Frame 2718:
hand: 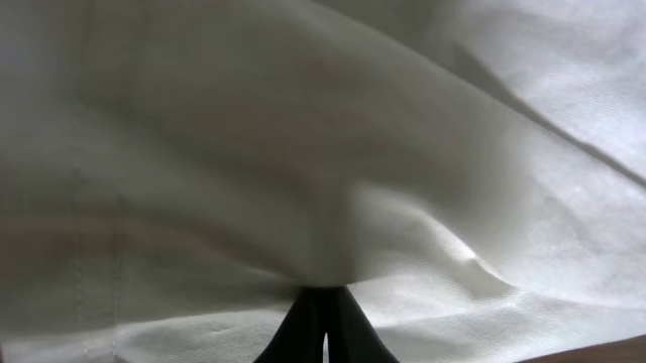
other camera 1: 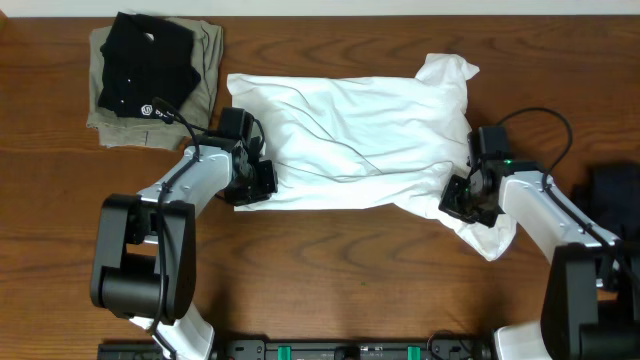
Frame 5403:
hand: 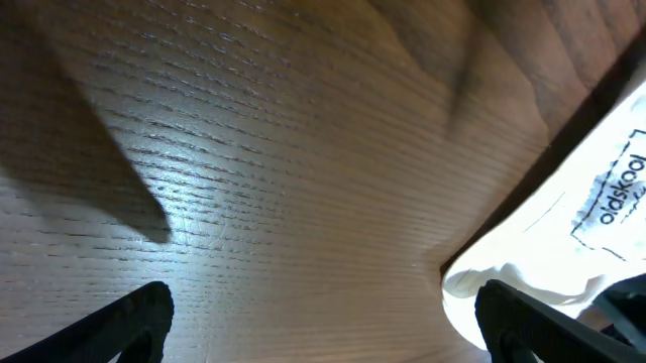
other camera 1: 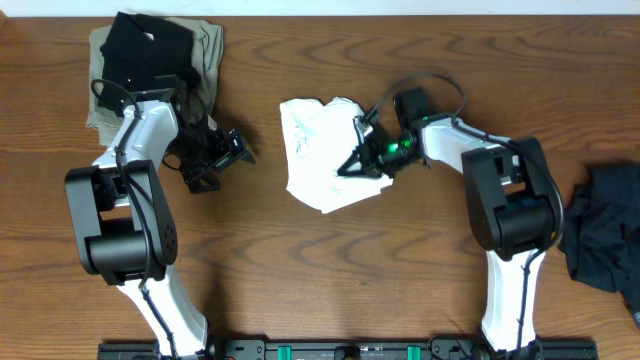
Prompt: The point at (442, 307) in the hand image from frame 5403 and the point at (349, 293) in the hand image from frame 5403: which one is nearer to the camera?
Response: the point at (349, 293) in the hand image from frame 5403

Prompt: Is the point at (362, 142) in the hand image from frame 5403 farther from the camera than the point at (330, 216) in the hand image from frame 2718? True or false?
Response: true

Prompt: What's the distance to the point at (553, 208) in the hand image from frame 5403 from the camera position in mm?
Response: 164 mm

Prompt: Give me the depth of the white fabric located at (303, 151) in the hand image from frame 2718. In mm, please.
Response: 80 mm

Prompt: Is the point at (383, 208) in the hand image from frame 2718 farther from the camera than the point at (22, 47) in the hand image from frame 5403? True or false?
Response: true

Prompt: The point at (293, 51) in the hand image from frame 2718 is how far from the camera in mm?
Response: 71 mm

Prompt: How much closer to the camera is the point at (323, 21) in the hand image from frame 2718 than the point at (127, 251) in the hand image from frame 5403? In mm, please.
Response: 31 mm

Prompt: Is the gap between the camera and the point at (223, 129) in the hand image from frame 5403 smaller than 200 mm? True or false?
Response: true

